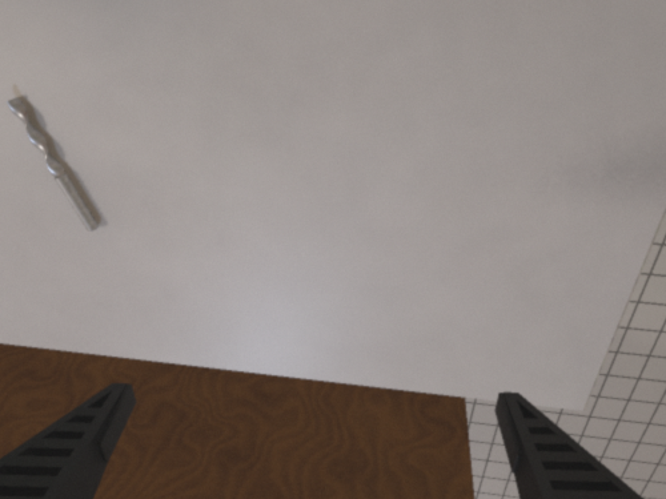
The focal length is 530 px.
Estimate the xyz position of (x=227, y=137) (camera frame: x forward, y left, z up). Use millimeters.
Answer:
(224, 44, 46)

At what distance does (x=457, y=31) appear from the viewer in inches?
7.53

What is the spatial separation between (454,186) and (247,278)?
0.108 metres

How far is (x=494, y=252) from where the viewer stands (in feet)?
0.766

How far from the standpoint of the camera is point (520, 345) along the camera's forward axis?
25.7 cm

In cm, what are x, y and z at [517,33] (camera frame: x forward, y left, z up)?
(18.9, -6.5, 7.6)

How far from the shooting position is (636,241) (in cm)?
22.1

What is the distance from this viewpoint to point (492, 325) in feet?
0.831

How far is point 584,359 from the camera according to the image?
0.256 m

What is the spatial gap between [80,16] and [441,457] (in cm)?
57.9

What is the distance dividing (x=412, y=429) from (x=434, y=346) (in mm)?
432

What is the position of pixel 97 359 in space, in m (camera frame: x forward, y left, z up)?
(0.750, 0.331, -0.157)

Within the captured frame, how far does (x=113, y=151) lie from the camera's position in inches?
9.24

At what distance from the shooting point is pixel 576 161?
208 mm

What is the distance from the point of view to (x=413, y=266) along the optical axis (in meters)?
0.243
